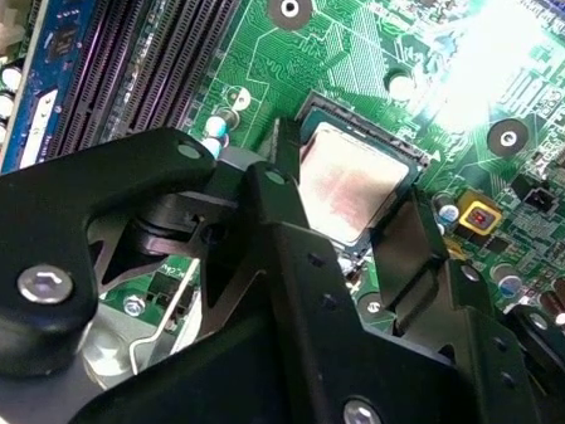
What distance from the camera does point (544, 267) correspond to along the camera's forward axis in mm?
167

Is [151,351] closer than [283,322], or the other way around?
[283,322]

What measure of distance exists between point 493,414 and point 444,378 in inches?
0.47

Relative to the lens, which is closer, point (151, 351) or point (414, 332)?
point (414, 332)

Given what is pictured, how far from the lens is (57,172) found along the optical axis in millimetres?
86

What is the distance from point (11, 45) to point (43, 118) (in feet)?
0.068

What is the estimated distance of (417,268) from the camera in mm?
125

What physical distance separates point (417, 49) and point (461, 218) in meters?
0.052

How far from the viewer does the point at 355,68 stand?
140mm

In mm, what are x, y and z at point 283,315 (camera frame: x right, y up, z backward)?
(0, -16, -77)

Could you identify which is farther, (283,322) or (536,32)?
(536,32)

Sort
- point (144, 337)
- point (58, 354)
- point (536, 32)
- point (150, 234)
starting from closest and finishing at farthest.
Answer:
point (58, 354) → point (150, 234) → point (536, 32) → point (144, 337)

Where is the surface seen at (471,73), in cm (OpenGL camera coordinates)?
(5.3, 3.9, -13.8)

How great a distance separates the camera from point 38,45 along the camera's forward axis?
0.111 meters

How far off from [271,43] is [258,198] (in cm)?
5.6

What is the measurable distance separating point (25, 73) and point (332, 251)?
7.9cm

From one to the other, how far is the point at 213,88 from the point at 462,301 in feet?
0.294

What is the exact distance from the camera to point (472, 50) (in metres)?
0.135

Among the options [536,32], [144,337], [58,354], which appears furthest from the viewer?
[144,337]

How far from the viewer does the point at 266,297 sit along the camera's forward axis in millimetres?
86

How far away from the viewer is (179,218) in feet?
0.357

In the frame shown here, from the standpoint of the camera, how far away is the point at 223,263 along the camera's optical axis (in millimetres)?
110

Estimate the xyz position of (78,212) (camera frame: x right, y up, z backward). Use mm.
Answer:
(-32, 0, -81)
